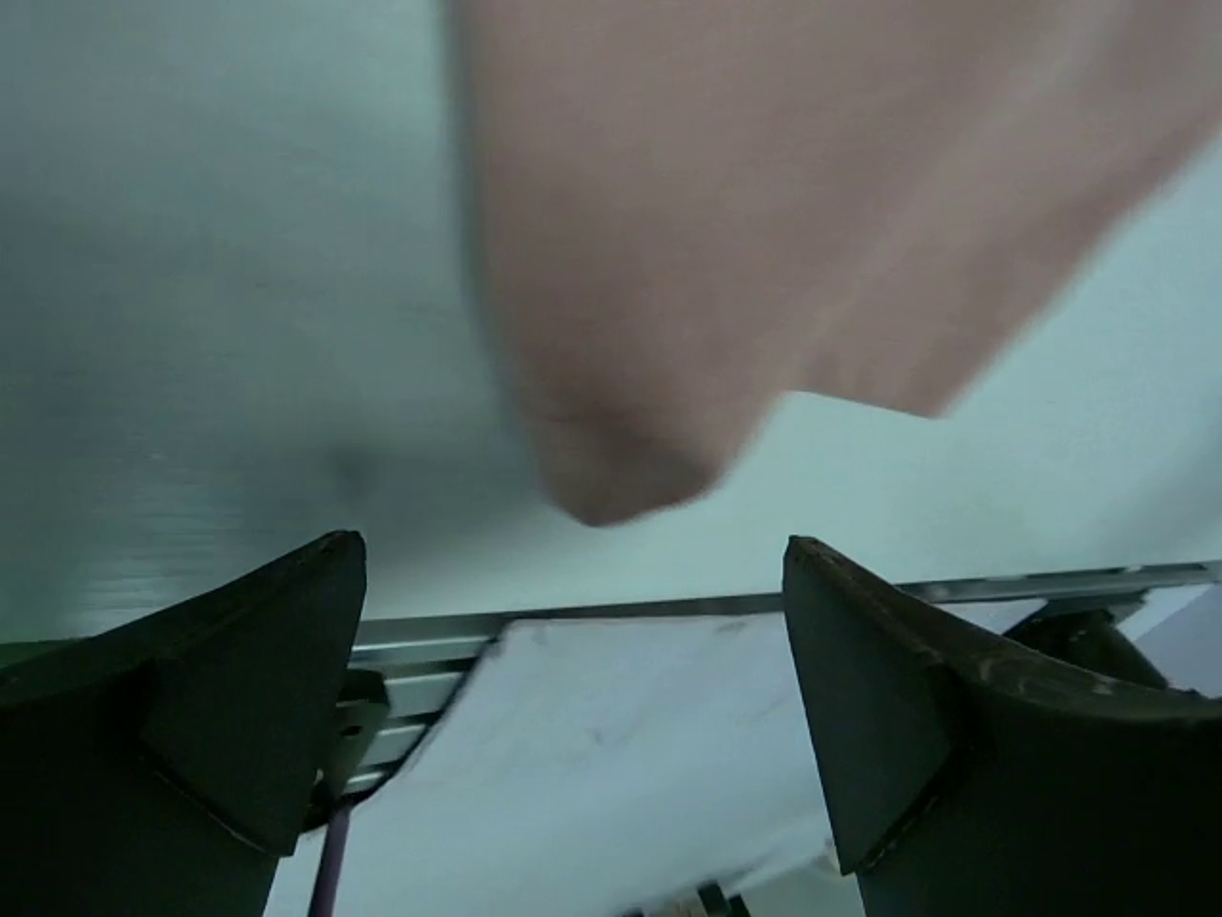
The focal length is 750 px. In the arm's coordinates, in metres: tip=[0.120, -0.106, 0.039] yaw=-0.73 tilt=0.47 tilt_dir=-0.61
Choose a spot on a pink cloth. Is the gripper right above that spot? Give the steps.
Pink cloth: at (749, 199)
Going straight down, the gripper lands at: (517, 459)
Error right in the picture ≈ 0.050 m
Error up in the picture ≈ 0.052 m
Picture right, in the arm's axes = (cos(yaw), sin(yaw)) = (cos(-0.73), sin(-0.73)) = (0.745, -0.667)
Picture up, in the arm's axes = (-sin(yaw), cos(yaw)) = (0.667, 0.745)
Move = error right * picture right + error up * picture up = 0.050 * (0.745, -0.667) + 0.052 * (0.667, 0.745) = (0.072, 0.005) m
Goal = tip + move = (0.120, -0.106) + (0.072, 0.005) = (0.192, -0.101) m
Length of the move = sqrt(0.072^2 + 0.005^2) = 0.072 m
Lined up (within 0.02 m)? 0.072 >= 0.02, so no
